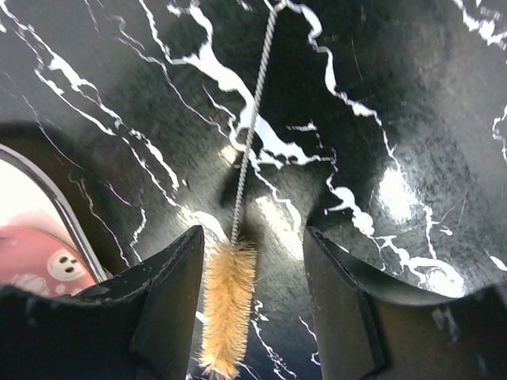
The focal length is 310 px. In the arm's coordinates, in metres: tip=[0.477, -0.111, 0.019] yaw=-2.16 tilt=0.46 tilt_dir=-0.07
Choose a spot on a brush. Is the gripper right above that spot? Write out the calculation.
Brush: at (230, 272)
Going straight down, the gripper lands at: (257, 223)
Gap right in the image ≈ -0.012 m
Gap up in the image ≈ -0.025 m
Image right, in the arm's axes = (cos(yaw), sin(yaw)) = (cos(-2.16), sin(-2.16)) = (-0.556, -0.831)
Image up, in the arm's axes = (-sin(yaw), cos(yaw)) = (0.831, -0.556)
Move = gap right * image right + gap up * image up = -0.012 * (-0.556, -0.831) + (-0.025) * (0.831, -0.556) = (-0.014, 0.024) m
Goal = tip + move = (0.477, -0.111) + (-0.014, 0.024) = (0.463, -0.087) m
Distance to move = sqrt((-0.014)^2 + 0.024^2) = 0.028 m
Lined up (within 0.02 m)? 0.028 >= 0.02, so no
